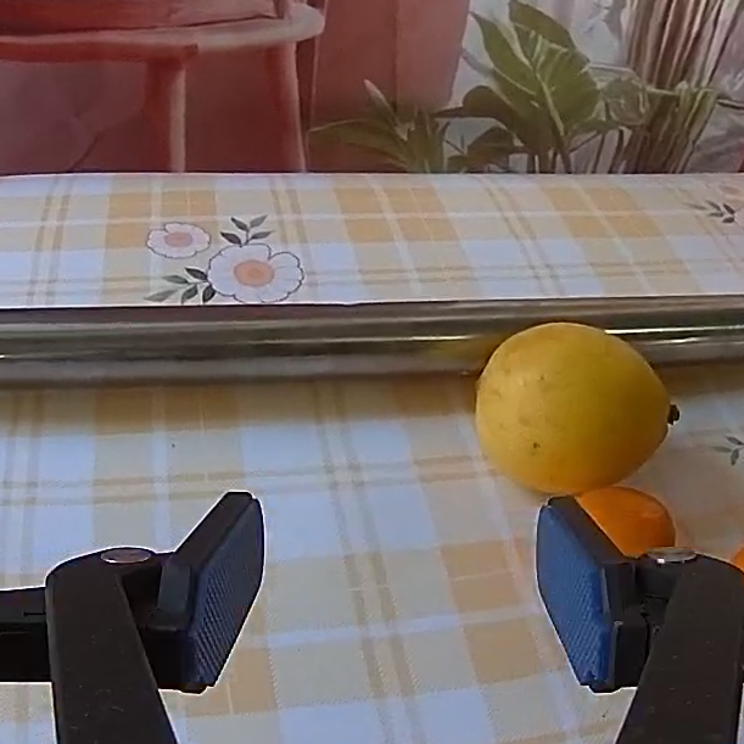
In this gripper camera view, is the lemon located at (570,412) narrow enough to fit between fingers that open to 100 millimeters?
yes

In the camera's frame, what displacement brings the orange located at (638,521) to where the lemon located at (570,412) is? Give left/right, up/down and forward/back. Give it in millimetres.
left by 18 millimeters; up by 31 millimeters; forward by 14 millimeters

